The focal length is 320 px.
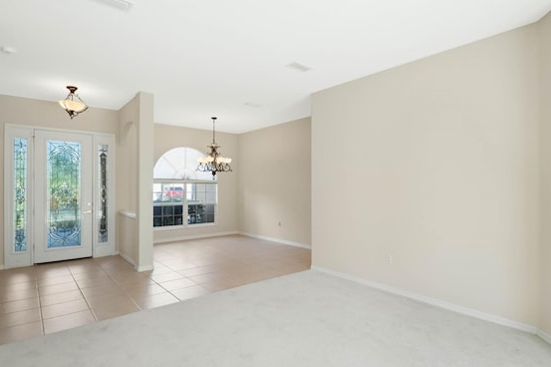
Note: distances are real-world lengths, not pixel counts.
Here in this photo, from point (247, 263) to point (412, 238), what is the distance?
301 cm

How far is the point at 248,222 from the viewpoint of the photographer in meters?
9.06

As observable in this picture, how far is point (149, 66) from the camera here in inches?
162

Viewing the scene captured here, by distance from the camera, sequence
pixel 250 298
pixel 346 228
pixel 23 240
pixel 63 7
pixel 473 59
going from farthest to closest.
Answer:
pixel 23 240 > pixel 346 228 > pixel 250 298 > pixel 473 59 > pixel 63 7

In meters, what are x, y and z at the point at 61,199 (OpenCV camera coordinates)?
(-3.96, 0.30, 6.01)

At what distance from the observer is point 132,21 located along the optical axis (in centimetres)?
297

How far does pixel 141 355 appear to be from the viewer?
8.91 feet

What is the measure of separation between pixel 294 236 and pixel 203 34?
5288mm

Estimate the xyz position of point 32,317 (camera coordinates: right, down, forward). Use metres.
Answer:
(-2.61, 1.44, 3.54)

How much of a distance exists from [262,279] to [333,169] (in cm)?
199

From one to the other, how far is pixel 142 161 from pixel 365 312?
13.3 feet

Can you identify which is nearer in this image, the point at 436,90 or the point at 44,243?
the point at 436,90

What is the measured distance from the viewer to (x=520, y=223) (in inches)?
119

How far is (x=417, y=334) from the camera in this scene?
3003mm

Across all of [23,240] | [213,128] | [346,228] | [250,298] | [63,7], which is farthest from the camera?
[213,128]

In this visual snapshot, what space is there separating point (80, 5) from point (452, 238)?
4299 mm

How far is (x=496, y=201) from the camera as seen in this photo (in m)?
3.18

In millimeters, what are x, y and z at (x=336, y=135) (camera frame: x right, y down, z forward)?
(943, -750, 4864)

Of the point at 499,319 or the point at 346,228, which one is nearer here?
the point at 499,319

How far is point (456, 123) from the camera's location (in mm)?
3472

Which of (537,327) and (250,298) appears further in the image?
(250,298)

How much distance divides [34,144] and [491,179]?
707cm

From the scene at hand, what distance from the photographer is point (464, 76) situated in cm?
341
